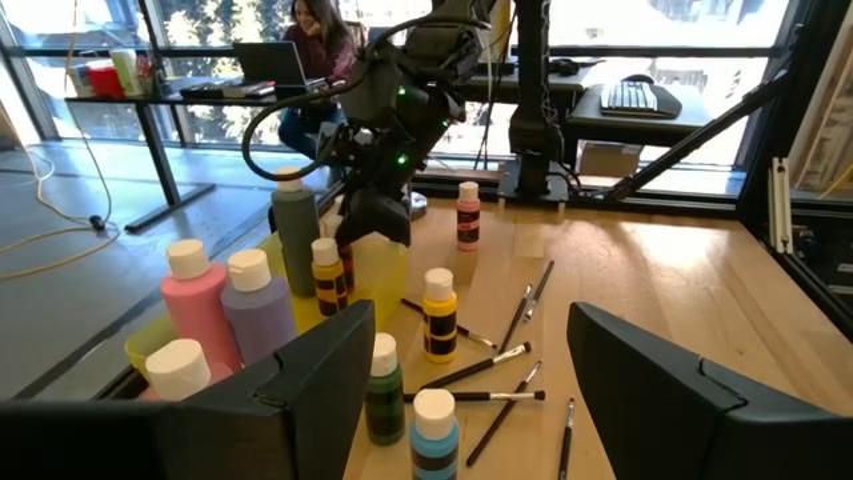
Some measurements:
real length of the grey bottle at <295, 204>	6 in.
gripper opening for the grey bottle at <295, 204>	2 in.
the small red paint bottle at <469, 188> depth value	24 in.
